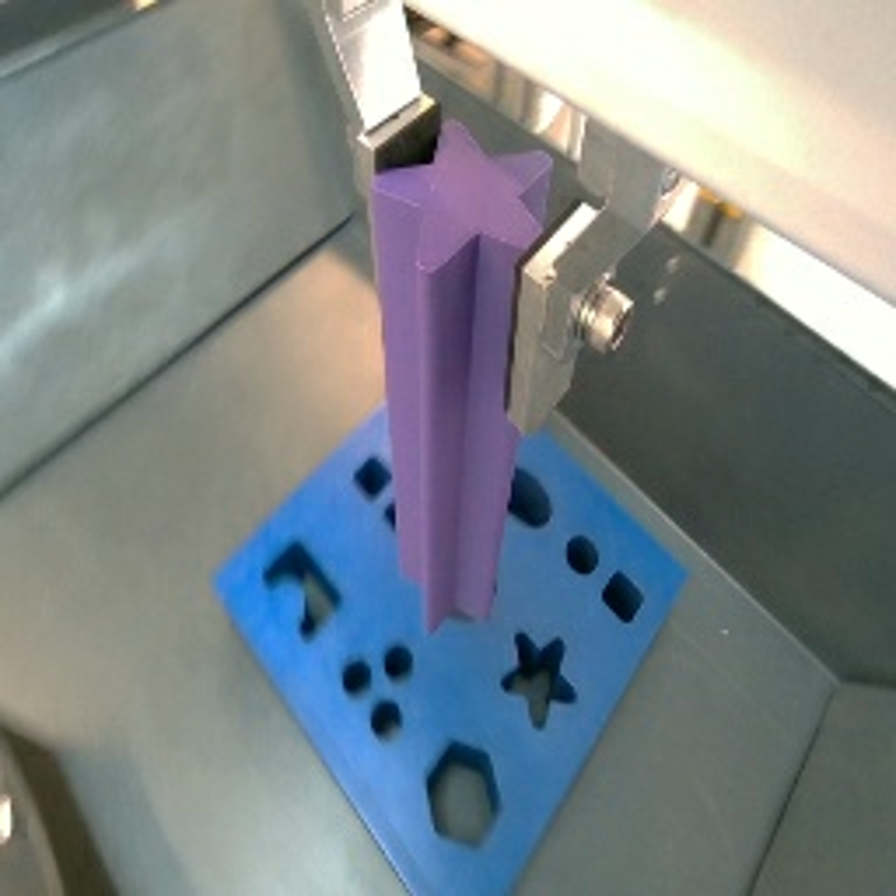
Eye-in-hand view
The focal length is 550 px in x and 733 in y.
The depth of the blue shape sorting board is three hundred thirty millimetres.
